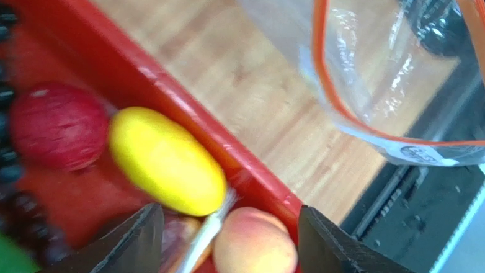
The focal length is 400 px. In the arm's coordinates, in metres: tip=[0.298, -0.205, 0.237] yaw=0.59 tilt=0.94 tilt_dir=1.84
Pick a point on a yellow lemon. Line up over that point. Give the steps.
Yellow lemon: pixel (165, 160)
Going straight down, the gripper lands at: (139, 188)
Error right in the image ≈ 0.017 m
Error up in the image ≈ 0.022 m
Image right, in the arm's axes = (cos(yaw), sin(yaw)) = (cos(0.59), sin(0.59)) = (0.831, 0.556)
Image up, in the arm's axes = (-sin(yaw), cos(yaw)) = (-0.556, 0.831)
Move = error right * image right + error up * image up = 0.017 * (0.831, 0.556) + 0.022 * (-0.556, 0.831) = (0.002, 0.028) m
Target = tip + move = (0.298, -0.205) + (0.002, 0.028) = (0.300, -0.177) m
Length of the move = sqrt(0.002^2 + 0.028^2) = 0.028 m
Lined up already (within 0.02 m)? 0.028 >= 0.02, so no
